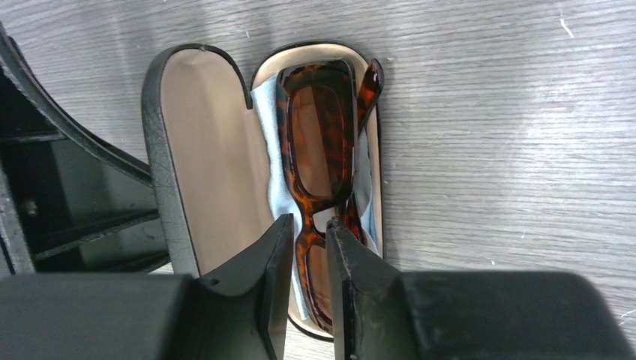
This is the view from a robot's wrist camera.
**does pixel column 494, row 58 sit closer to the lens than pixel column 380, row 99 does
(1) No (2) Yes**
(2) Yes

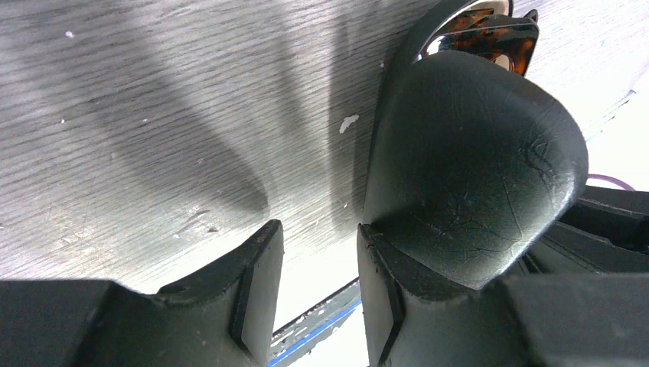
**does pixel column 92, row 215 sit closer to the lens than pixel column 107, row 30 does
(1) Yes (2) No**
(2) No

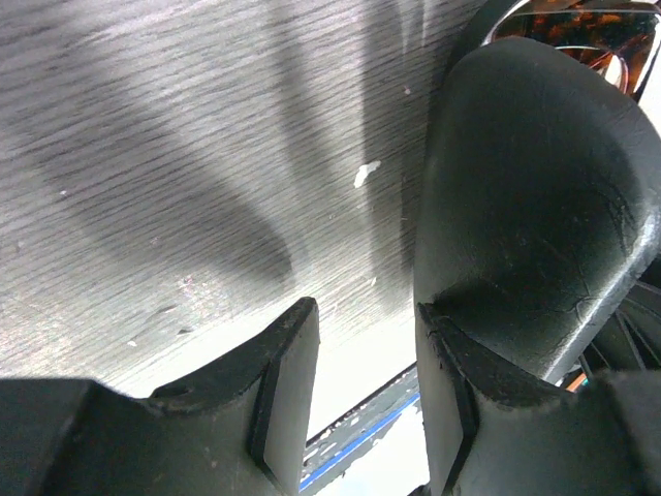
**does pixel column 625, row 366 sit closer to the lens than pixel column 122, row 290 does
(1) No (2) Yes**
(1) No

